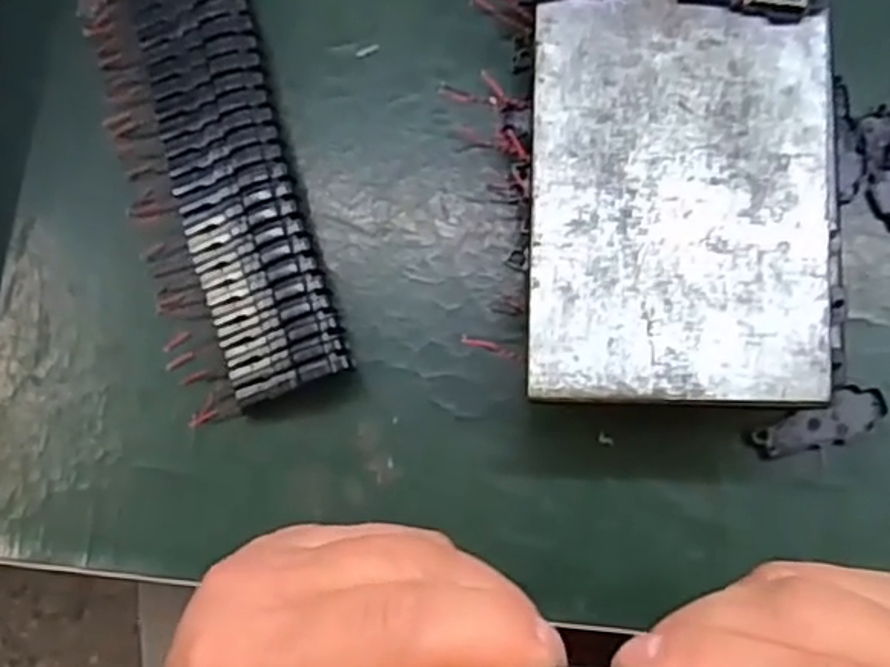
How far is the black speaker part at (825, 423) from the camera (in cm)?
26.8
